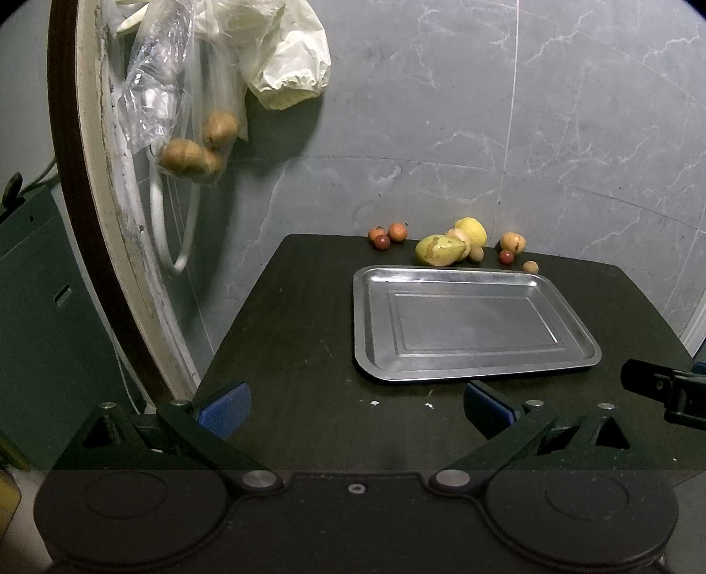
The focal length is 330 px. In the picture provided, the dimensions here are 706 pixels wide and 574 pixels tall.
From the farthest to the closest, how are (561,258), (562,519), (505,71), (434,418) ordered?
(561,258) → (505,71) → (434,418) → (562,519)

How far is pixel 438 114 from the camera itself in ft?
1.52

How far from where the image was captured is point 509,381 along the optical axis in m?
0.32

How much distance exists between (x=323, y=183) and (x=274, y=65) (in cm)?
24.0

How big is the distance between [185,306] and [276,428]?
552 millimetres

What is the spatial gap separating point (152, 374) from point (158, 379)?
0.066 ft

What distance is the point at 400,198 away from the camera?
0.56m

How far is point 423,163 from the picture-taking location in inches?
20.42

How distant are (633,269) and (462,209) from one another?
1.407ft

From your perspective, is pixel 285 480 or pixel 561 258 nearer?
pixel 285 480

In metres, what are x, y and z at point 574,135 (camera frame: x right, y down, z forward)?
(0.378, -0.289, 0.426)

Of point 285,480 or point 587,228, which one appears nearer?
point 285,480

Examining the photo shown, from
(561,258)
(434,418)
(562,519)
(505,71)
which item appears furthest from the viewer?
(561,258)

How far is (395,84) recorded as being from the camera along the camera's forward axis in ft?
1.45

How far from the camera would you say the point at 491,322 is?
40.0cm

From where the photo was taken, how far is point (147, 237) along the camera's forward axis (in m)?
0.55

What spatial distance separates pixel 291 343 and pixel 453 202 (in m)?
0.38

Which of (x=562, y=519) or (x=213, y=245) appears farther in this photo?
(x=213, y=245)

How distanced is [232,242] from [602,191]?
754 mm

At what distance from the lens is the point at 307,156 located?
0.54 meters

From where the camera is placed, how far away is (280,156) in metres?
0.55

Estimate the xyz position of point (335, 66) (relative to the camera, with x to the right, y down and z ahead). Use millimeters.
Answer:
(-30, -379, 434)

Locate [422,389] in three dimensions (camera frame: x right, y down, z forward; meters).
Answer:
(0.067, 0.083, 0.314)
